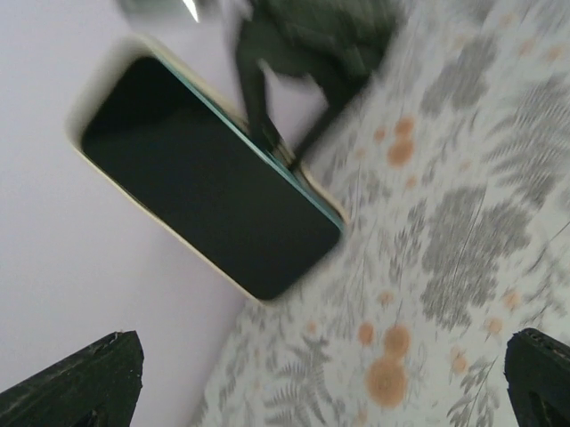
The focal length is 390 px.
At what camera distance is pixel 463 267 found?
373 mm

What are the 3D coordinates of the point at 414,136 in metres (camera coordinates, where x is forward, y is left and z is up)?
(0.490, -0.170, 0.100)

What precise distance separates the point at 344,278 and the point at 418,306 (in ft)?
0.347

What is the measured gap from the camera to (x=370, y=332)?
0.416 metres

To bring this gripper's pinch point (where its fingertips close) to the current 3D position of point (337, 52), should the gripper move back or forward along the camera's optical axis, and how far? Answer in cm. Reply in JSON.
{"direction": "forward", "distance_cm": 6.5}

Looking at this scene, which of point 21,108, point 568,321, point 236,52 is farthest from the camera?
point 21,108

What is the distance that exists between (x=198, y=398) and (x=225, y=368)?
0.067 metres

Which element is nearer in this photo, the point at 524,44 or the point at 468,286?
the point at 468,286

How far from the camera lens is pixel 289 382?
0.464 metres

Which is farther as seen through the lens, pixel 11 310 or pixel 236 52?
pixel 11 310

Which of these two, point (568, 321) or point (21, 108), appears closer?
point (568, 321)

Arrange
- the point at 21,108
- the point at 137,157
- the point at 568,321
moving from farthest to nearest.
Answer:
the point at 21,108
the point at 568,321
the point at 137,157

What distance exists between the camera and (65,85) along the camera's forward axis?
41.4cm

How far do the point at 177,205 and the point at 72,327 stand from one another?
334 millimetres

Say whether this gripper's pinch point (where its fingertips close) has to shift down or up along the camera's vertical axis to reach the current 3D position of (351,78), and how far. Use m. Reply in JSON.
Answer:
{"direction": "up", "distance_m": 0.094}

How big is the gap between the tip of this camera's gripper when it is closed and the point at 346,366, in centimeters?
35.6

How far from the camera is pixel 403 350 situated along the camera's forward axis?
0.380 meters

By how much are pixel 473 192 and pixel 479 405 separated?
208 millimetres

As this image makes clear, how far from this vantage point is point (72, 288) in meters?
0.452

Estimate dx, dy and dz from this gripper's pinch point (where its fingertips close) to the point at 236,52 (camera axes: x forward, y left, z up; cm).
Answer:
(7.7, 3.0, 10.5)

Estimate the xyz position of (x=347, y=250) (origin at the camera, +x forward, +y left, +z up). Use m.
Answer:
(0.488, -0.081, -0.047)

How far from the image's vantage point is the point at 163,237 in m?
0.504

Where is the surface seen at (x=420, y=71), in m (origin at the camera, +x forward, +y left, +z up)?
(0.533, -0.194, 0.202)

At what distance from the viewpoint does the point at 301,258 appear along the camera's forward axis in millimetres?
212

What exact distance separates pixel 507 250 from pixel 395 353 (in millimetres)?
150

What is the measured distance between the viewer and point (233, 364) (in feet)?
1.784

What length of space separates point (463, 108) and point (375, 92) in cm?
16.2
